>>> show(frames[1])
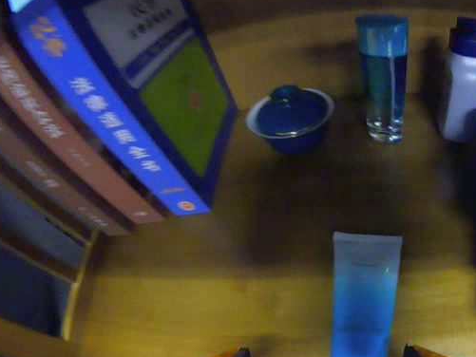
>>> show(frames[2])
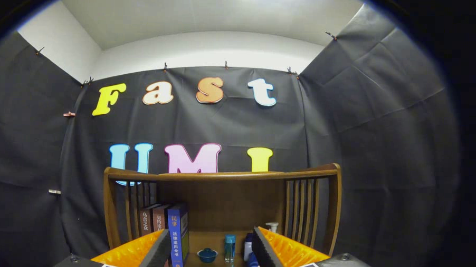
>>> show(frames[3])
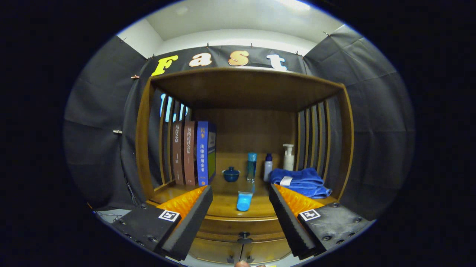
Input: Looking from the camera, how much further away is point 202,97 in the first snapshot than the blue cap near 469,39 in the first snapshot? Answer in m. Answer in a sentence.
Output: The difference in camera distance, point 202,97 in the first snapshot minus the blue cap near 469,39 in the first snapshot, is 0.136 m.
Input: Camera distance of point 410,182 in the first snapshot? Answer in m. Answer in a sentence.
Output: Point 410,182 in the first snapshot sits 0.228 m from the camera.
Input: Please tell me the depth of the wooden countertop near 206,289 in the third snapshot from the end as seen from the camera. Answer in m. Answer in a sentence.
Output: The distance between the lens and the wooden countertop near 206,289 in the third snapshot from the end is 0.232 m.
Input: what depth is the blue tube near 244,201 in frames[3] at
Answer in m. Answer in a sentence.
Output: The camera sees the blue tube near 244,201 in frames[3] at a depth of 0.280 m.
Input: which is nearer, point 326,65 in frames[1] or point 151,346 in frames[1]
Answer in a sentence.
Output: Of point 326,65 in frames[1] and point 151,346 in frames[1], the lower depth value goes to point 151,346 in frames[1].
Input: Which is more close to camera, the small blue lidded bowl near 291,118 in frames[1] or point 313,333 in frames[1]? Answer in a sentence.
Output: Looking at the small blue lidded bowl near 291,118 in frames[1] and point 313,333 in frames[1], the camera sits closer to point 313,333 in frames[1].
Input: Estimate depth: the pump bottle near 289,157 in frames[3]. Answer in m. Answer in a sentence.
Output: The pump bottle near 289,157 in frames[3] sits 0.480 m from the camera.
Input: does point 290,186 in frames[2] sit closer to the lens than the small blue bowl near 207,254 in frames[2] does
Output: No.
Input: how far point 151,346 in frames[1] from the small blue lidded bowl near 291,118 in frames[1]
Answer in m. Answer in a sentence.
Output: The estimated distance from the small blue lidded bowl near 291,118 in frames[1] to point 151,346 in frames[1] is 0.244 m.
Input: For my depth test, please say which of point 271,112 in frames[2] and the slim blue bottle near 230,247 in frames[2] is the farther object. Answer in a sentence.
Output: Of point 271,112 in frames[2] and the slim blue bottle near 230,247 in frames[2], the more distant from the viewpoint is point 271,112 in frames[2].
